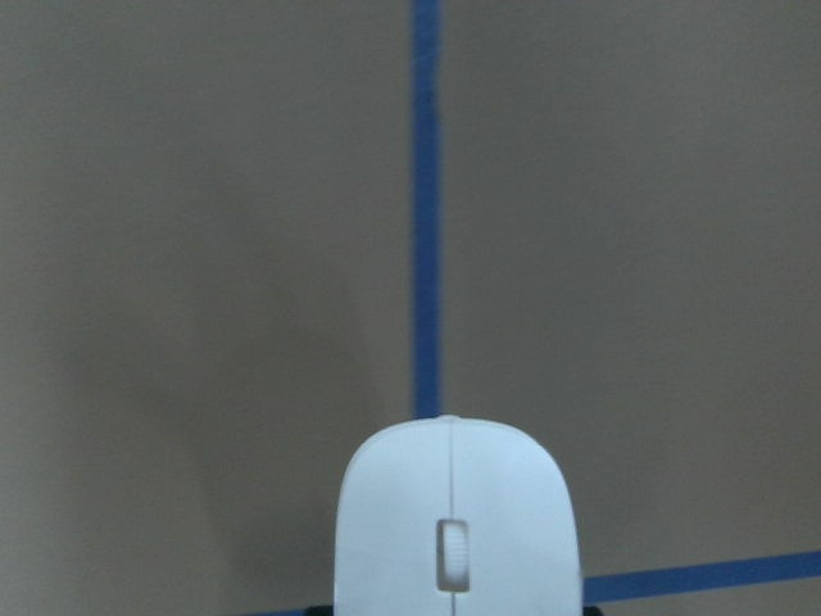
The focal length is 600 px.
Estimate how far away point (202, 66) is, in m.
0.21
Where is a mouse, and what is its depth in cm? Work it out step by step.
Location: (457, 522)
Opposite edges: (336, 515), (572, 515)
Size in the image = 572 − 336 = 236 px
Actual size ≈ 4.9 cm
Depth = focal length × actual size ÷ size in the image = 600 × 4.9 ÷ 236 = 12.5 cm
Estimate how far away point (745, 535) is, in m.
0.24
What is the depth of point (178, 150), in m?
0.21
